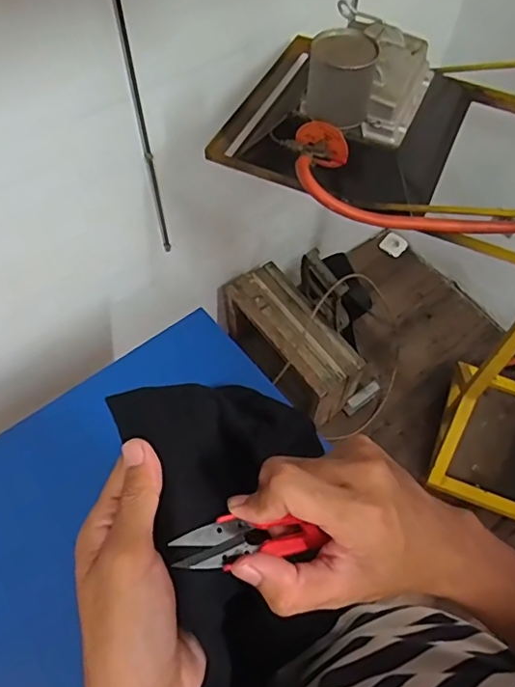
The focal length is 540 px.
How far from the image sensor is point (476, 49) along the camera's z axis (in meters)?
1.376

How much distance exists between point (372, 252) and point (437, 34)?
2.198ft

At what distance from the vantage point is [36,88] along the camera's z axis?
0.845 meters

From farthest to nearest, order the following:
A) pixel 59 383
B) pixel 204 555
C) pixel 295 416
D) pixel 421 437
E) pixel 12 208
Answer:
pixel 421 437, pixel 59 383, pixel 12 208, pixel 295 416, pixel 204 555

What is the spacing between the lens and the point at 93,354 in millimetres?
1376

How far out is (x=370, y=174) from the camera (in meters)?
0.859

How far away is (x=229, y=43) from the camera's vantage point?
40.04 inches

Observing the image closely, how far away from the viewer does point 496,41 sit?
1307mm

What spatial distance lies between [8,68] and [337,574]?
0.842 m

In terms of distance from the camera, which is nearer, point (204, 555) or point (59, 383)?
point (204, 555)

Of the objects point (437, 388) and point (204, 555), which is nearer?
point (204, 555)

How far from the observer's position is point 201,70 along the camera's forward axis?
3.359ft

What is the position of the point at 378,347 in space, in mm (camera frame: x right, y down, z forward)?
(392, 14, 1723)

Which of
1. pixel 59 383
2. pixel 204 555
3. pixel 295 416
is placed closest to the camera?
pixel 204 555

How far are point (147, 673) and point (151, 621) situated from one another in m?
0.020

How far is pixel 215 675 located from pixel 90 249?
856mm

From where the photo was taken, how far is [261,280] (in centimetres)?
146.8

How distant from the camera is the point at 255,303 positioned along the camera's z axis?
1.442 meters

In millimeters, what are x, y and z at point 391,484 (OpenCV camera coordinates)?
(67, 70, 265)

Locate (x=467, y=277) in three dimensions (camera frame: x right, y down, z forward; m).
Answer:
(0.705, -0.222, 1.776)

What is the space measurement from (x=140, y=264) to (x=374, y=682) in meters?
1.025

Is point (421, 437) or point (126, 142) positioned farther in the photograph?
point (421, 437)

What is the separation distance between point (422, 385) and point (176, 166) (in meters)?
0.995
